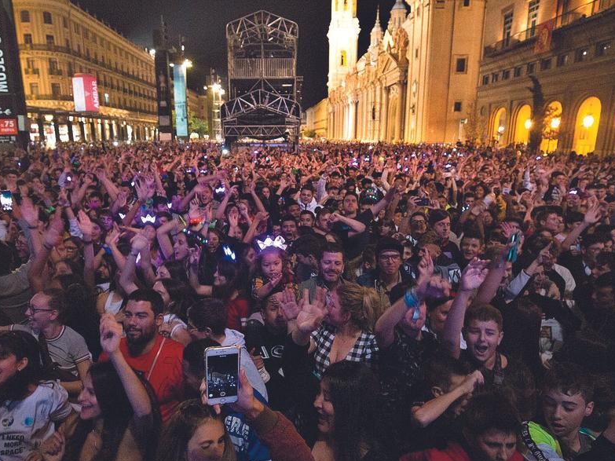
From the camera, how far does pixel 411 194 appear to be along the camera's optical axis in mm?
9051

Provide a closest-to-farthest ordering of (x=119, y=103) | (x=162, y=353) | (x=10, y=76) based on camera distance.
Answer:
(x=162, y=353), (x=10, y=76), (x=119, y=103)

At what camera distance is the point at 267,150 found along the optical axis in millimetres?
22738

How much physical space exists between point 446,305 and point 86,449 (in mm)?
2858

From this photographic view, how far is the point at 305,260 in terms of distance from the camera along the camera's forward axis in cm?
487

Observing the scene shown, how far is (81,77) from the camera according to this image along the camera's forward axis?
4498cm

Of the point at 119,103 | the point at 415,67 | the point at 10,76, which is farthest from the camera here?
the point at 119,103

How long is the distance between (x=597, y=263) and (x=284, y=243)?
399 cm

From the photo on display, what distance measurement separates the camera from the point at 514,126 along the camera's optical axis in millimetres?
38275

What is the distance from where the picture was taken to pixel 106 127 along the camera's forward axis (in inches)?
2450

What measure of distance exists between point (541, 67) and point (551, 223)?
33629 mm

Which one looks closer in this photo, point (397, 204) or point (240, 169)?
point (397, 204)

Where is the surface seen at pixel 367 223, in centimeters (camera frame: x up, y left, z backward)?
(13, -99, -706)

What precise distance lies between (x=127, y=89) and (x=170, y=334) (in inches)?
3260

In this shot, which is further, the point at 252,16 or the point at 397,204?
the point at 252,16

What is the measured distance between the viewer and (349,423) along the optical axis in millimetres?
2497

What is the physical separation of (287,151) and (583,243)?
17.6m

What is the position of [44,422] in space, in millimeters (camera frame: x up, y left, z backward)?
(-1232, 1691, -2445)

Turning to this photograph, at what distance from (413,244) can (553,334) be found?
1964mm

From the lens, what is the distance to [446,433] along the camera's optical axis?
104 inches

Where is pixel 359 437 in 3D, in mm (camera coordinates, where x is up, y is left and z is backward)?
(-1285, -308, -2586)

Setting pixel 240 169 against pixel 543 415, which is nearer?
pixel 543 415

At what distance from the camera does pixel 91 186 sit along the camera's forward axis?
909 centimetres
